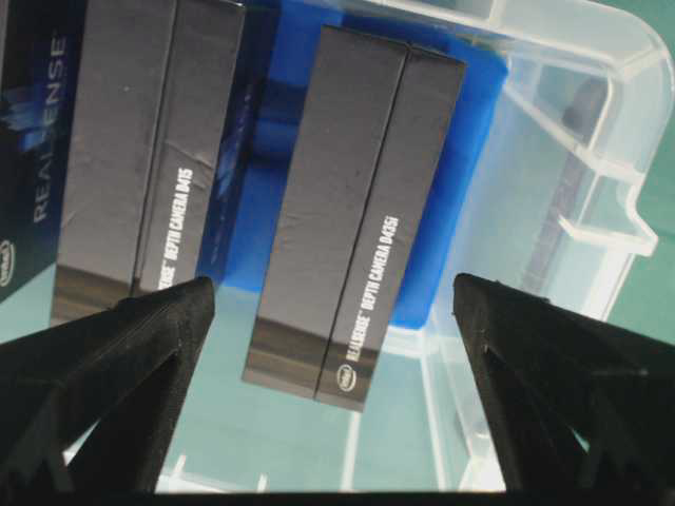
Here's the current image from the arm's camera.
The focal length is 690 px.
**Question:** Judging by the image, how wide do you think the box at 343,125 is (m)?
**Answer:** Close to 0.029 m.

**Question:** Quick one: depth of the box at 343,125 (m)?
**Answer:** I'd estimate 0.242 m.

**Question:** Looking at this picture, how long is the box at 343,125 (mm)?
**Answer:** It's about 141 mm long.

